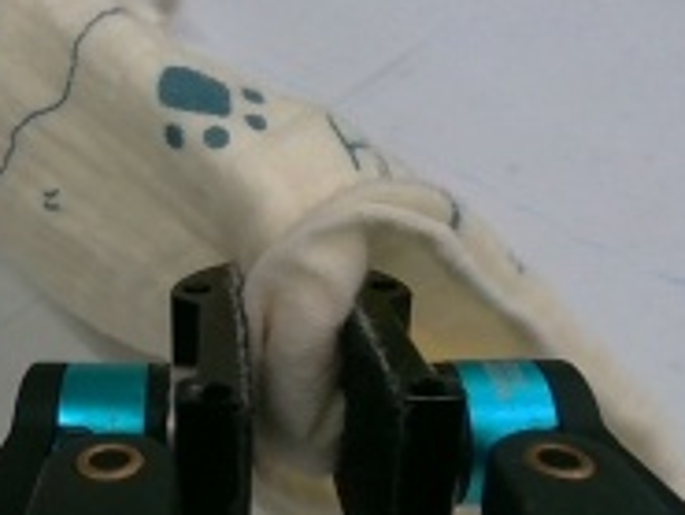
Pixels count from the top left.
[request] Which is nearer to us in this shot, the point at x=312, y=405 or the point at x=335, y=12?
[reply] Should be the point at x=312, y=405.
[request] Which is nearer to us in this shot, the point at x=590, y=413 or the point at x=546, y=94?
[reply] Should be the point at x=590, y=413.
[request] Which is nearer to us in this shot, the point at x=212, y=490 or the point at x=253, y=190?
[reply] Should be the point at x=212, y=490.
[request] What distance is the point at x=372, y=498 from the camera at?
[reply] The depth is 3.3 inches.
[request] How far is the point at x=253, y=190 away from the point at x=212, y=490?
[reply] Estimated: 2.1 inches.
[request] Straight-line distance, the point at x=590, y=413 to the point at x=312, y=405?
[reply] Best guess: 1.2 inches.
